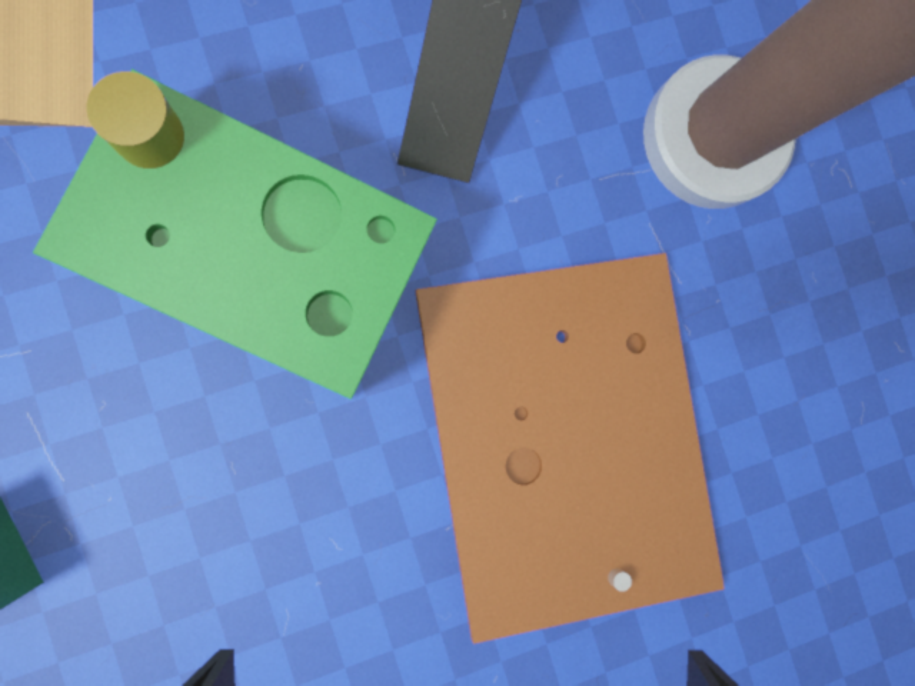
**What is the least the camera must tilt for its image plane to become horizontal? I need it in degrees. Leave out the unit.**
8

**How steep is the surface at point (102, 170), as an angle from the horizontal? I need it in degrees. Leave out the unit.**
0

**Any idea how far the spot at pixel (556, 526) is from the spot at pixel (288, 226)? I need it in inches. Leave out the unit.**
8.8

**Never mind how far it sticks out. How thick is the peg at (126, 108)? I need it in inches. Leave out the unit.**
1.3

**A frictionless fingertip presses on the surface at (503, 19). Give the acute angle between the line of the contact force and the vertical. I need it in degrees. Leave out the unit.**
43

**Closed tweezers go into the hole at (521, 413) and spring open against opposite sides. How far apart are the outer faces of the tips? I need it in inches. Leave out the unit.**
0.3

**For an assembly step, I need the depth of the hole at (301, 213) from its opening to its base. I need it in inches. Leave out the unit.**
0.4

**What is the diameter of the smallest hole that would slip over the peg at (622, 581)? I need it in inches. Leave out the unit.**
0.4

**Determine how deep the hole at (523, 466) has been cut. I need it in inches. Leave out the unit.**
0.2

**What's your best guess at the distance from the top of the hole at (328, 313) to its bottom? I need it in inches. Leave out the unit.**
0.7

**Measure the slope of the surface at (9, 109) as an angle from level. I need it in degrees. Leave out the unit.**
13

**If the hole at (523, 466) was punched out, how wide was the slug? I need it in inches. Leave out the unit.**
0.8

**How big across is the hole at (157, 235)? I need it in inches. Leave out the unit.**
0.4

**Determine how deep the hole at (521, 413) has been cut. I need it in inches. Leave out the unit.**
0.2

